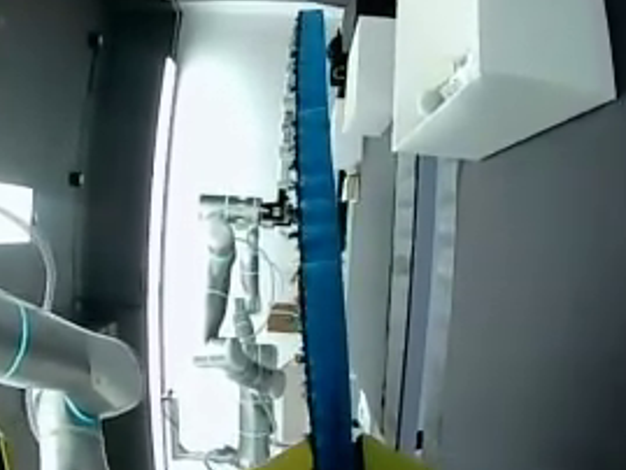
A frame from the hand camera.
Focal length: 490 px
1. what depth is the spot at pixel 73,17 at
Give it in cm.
395.1 centimeters
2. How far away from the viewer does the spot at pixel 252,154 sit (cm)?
473.8 centimeters
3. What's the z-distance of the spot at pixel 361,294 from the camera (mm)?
2025 millimeters
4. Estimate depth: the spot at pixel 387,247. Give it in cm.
152.5 centimeters
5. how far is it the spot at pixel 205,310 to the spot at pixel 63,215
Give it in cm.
354.5 centimeters
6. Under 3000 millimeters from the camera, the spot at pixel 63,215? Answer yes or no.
no
